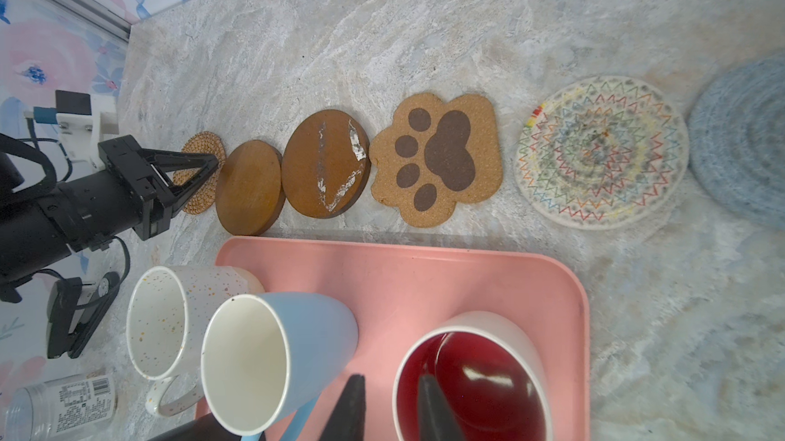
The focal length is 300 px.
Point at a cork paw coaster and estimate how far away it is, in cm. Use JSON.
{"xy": [437, 158], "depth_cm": 27.7}
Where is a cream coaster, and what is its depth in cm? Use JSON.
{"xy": [602, 150], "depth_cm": 22.1}
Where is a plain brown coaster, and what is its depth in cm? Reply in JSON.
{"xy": [248, 188], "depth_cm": 36.6}
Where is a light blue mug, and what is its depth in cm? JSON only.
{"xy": [309, 322], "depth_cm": 21.7}
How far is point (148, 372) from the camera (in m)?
0.262
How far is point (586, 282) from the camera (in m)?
0.218
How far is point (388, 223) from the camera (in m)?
0.295
